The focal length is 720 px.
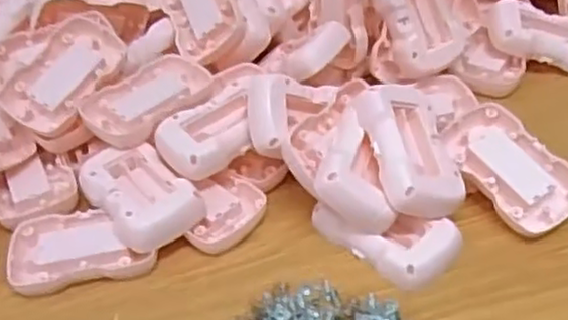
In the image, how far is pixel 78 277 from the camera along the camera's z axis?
43.1cm

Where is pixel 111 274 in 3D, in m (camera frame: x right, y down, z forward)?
(-0.104, 0.069, 0.432)

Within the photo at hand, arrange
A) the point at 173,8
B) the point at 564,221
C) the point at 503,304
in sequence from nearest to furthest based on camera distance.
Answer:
the point at 503,304, the point at 564,221, the point at 173,8

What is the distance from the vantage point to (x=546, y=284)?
0.411 metres

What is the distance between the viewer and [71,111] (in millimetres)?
497

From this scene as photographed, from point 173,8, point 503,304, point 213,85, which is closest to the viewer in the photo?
point 503,304

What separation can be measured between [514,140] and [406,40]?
11.7 centimetres

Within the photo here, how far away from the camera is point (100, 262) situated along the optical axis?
0.434 metres

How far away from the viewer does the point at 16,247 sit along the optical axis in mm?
447

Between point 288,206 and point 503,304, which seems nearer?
point 503,304

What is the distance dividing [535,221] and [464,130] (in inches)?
2.92

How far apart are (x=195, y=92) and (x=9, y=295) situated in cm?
17.9

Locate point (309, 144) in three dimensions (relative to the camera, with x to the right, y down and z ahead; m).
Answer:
(0.016, -0.010, 0.444)

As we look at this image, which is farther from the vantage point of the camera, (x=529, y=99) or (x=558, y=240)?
(x=529, y=99)

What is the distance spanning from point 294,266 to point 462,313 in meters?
0.102

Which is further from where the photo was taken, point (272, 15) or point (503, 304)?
point (272, 15)

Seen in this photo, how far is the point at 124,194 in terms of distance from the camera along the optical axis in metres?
0.444

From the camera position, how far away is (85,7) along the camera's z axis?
1.791 feet

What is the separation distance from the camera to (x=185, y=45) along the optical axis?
55.1cm

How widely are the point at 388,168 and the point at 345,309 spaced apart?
8.4 centimetres

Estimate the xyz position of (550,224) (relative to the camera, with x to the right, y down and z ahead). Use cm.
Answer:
(16.2, 3.9, 43.9)

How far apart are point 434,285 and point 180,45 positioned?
26.8 centimetres

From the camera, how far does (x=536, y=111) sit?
53.3 cm
